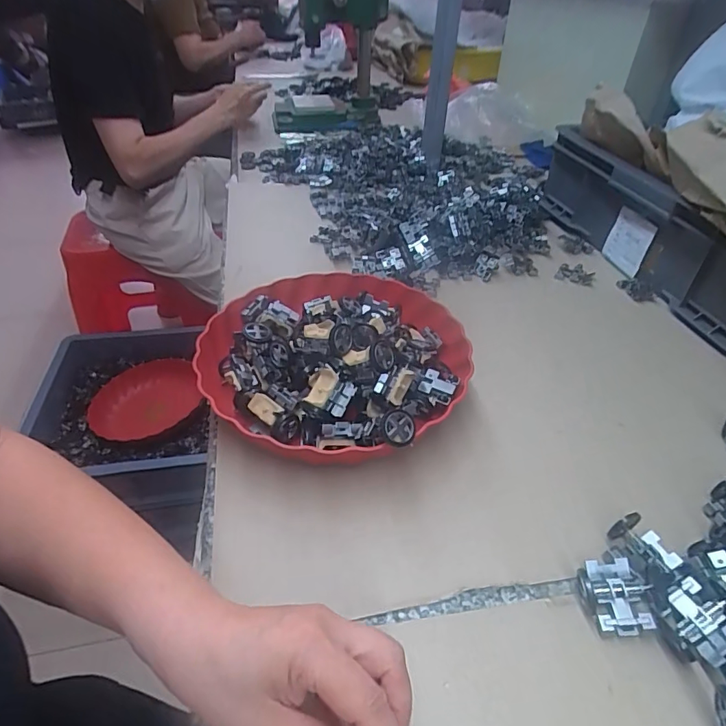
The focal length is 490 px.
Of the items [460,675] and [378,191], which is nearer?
[460,675]

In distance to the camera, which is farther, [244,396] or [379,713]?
[244,396]

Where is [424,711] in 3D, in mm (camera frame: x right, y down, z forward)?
(35, 198, 276)

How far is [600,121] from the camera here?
627 millimetres

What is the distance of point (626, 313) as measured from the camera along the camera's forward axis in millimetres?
587

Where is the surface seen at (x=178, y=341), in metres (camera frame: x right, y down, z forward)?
(-0.449, -0.053, 1.182)

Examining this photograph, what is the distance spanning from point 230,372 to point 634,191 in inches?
20.43

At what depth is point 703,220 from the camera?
521 mm

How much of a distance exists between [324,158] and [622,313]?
23.76 inches

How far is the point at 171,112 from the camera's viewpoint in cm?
152.2

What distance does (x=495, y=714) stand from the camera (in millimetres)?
277

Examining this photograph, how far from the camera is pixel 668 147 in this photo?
547 mm

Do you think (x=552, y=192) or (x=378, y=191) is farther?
(x=378, y=191)

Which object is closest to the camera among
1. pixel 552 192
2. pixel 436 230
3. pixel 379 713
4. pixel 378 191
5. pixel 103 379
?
pixel 379 713

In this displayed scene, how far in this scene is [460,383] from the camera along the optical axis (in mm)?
420

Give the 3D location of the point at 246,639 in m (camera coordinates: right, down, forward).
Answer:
(-0.055, 0.131, 0.230)

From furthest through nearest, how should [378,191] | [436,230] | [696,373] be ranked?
[378,191] → [436,230] → [696,373]

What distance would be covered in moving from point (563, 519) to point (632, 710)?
0.400ft

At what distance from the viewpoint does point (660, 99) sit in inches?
36.46

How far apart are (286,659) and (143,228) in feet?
4.08

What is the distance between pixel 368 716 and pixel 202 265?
46.10 inches

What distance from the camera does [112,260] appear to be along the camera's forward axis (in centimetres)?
135.5

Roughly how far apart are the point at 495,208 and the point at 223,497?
0.57 metres
